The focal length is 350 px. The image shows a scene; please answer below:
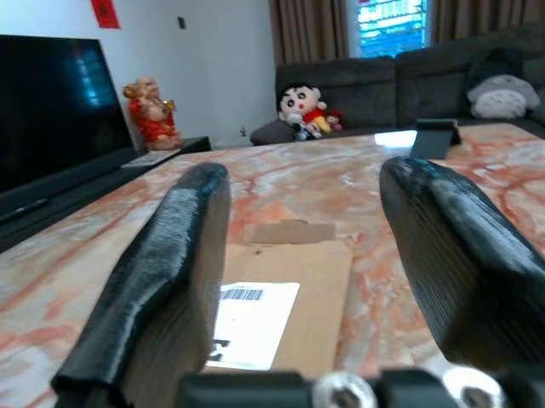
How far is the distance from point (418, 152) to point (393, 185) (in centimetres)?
63.6

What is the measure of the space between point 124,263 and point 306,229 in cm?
37.3

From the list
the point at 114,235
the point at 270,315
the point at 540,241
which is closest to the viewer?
the point at 270,315

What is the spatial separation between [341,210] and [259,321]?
0.833 ft

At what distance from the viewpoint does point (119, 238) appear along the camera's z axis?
0.545 metres

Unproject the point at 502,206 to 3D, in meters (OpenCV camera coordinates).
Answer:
(0.295, 0.009, 0.437)

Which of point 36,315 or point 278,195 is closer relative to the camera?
point 36,315

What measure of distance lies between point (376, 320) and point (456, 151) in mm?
498

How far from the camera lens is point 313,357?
24.3 centimetres

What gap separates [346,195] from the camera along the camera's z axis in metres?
0.549

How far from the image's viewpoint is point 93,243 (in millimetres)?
546

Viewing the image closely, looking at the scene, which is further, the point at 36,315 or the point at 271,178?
the point at 271,178

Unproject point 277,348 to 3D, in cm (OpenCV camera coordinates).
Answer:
(0.4, 11.3, 25.8)

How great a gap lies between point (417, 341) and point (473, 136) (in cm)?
62.9

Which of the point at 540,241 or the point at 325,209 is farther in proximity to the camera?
the point at 325,209

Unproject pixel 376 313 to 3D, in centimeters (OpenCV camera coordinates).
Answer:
(9.2, 10.0, 29.9)

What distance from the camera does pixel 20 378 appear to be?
0.973ft

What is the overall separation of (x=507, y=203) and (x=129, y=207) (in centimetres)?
62.9

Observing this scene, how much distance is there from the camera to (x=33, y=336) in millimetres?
348

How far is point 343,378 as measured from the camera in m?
0.051

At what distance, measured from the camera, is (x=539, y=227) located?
381 millimetres

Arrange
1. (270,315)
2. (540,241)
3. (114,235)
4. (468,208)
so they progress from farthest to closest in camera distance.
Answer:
(114,235) → (540,241) → (270,315) → (468,208)

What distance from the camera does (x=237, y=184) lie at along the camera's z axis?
697mm
